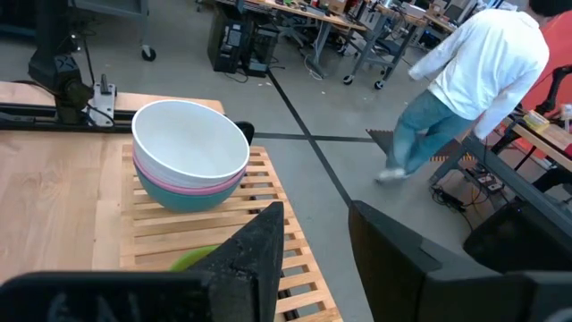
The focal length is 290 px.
Operator: Tell me the distance between the pink bowl at pixel [179, 186] and point [428, 210]. Use centimeters. Number only.
Robot: 245
Operator: How much farther away does point [371, 145] sit than the person at pixel [465, 80] in centimeters? Number only.
Robot: 125
Operator: Check whether the distance from the camera to the pink bowl at pixel [179, 186] is below 17cm. Yes or no?
Robot: no
Operator: In this picture, how far from the camera is point [261, 31] in centimeters? Number only.
Robot: 308
Operator: Which is farther from the spot the photo was taken from, point [224, 137] or point [297, 183]?
Robot: point [297, 183]
Operator: is point [58, 213] more distant from the lens than point [303, 219]
Yes or no?
Robot: no
Operator: I need to know: is point [428, 210] over 200cm from the camera? Yes or no?
Robot: yes
